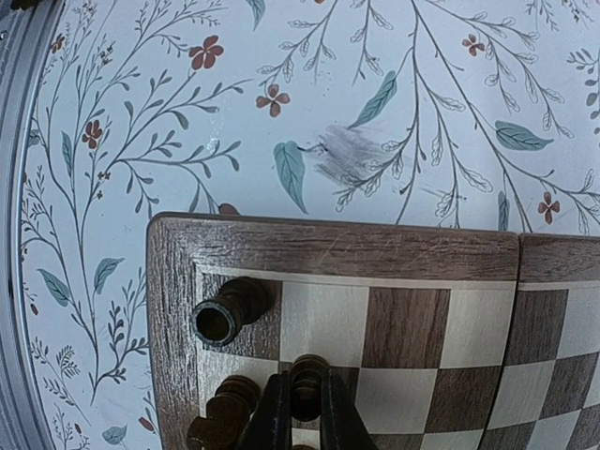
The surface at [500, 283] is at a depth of 100mm.
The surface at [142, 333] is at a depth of 143mm.
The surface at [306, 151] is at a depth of 134mm.
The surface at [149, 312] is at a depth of 116mm.
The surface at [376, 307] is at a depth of 105mm.
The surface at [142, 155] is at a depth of 143mm.
